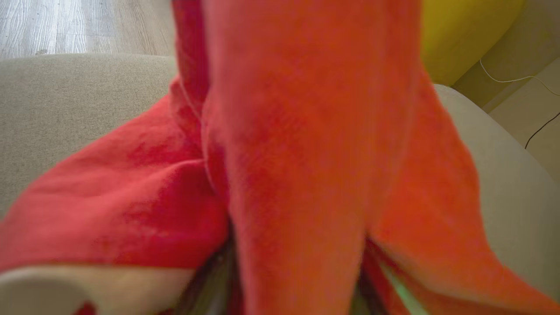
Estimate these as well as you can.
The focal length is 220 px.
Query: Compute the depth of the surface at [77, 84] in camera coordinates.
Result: Estimated at 19.4 centimeters.
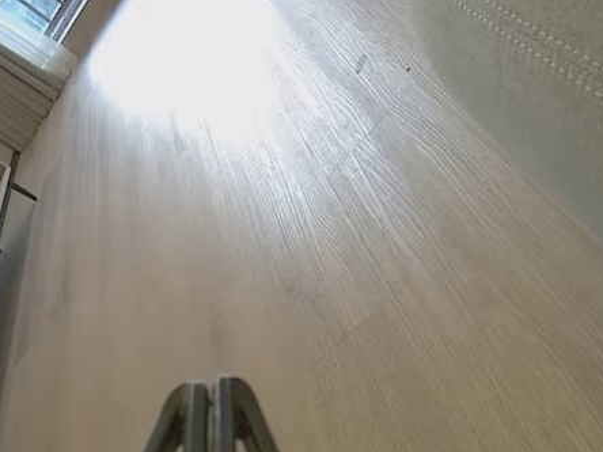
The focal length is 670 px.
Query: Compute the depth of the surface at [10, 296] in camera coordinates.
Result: Estimated at 221.5 centimeters.
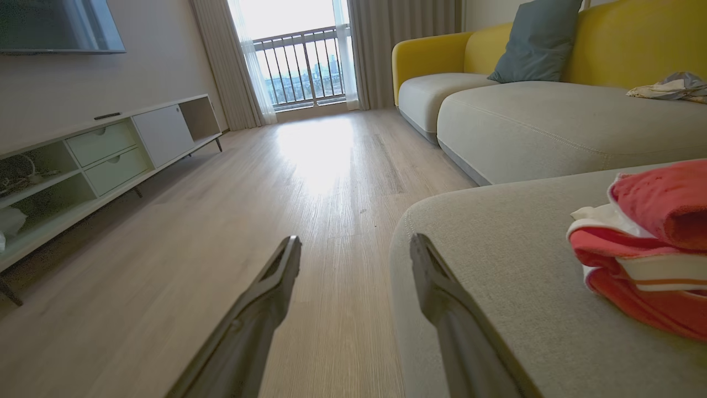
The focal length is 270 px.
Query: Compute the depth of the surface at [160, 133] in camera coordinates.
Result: Estimated at 165.8 centimeters.
